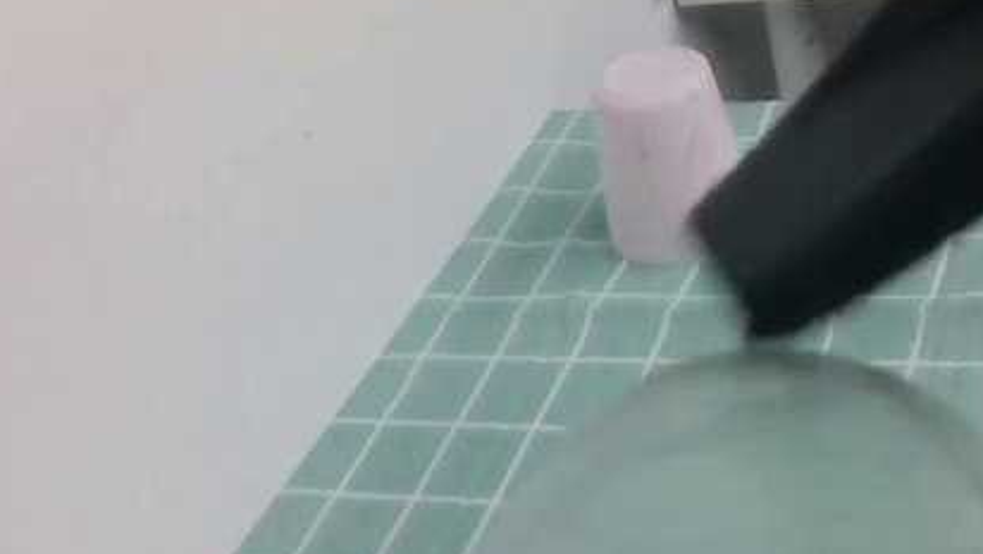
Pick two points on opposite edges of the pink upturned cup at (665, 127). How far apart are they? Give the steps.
Physical size ~ 9.4 cm
Edge pixels: (657, 50), (679, 263)
Size in pixels = sqrt((679 - 657)**2 + (263 - 50)**2) = 214 px
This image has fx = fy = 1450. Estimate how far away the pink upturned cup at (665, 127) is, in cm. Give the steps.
Distance = focal length * physical size / size in pixels = 1450 * 9.4 / 214 = 63.7 cm
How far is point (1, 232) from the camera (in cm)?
45.9
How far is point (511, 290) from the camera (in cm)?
68.3
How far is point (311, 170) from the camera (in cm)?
59.8
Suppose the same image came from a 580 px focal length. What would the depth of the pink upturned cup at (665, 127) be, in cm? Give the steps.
Distance = focal length * physical size / size in pixels = 580 * 9.4 / 214 = 25.5 cm
